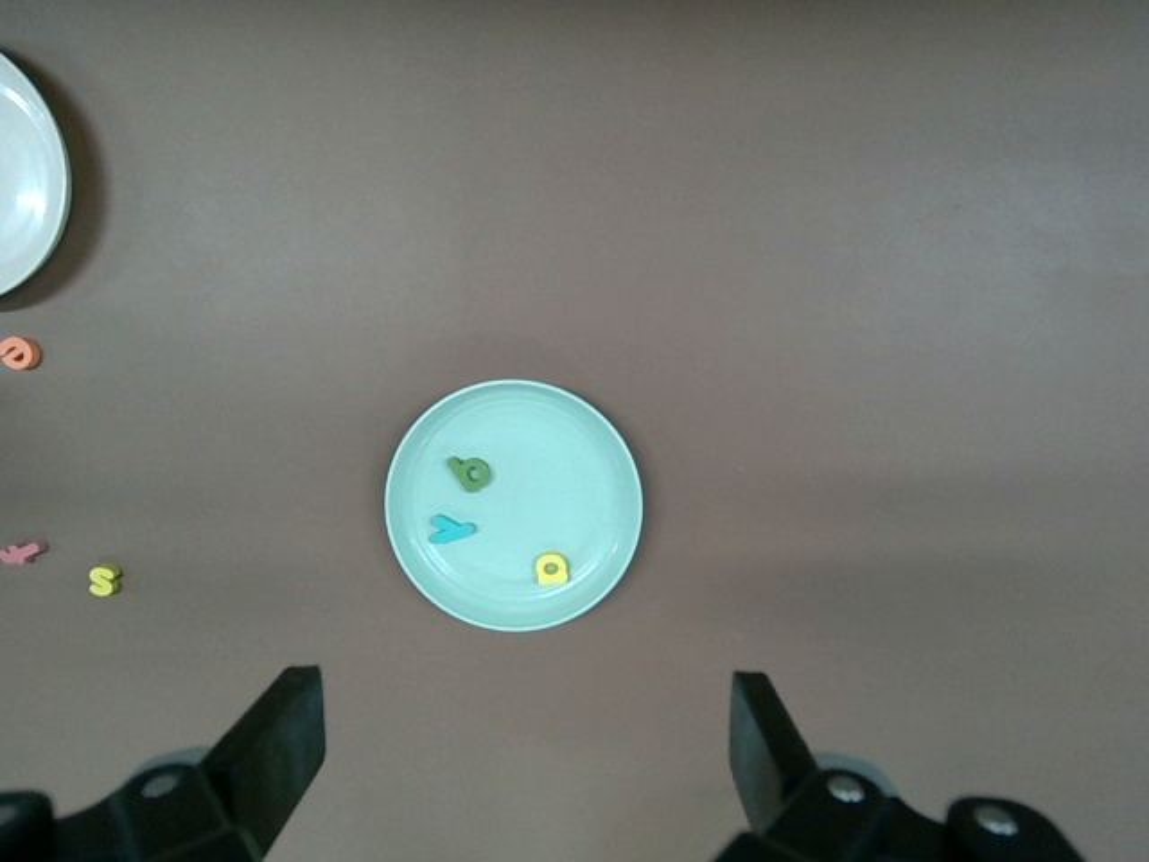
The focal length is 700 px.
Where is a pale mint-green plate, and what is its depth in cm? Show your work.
Position in the image: (564, 489)
Endpoints: (385, 506), (641, 506)
Span in pixels = 641 - 385 = 256 px
Actual span ≈ 19.8 cm
Depth = focal length · actual span / span in pixels = 700 · 19.8 / 256 = 54.1 cm
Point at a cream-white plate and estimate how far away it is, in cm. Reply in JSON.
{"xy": [33, 157], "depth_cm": 51.7}
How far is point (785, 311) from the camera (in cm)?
53.5
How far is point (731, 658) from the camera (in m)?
0.57
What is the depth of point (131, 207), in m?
0.53
